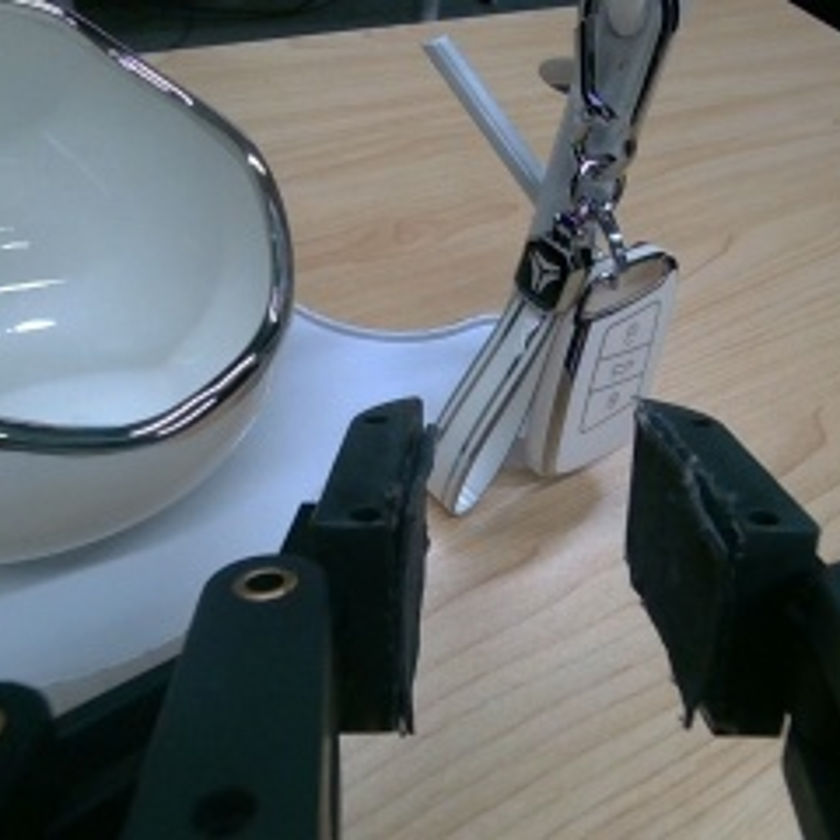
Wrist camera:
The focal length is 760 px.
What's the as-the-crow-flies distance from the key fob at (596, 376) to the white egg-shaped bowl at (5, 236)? roughly 16.8 centimeters
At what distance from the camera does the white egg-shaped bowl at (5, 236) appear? roughly 20.9 centimeters
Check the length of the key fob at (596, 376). roughly 6.9 centimeters
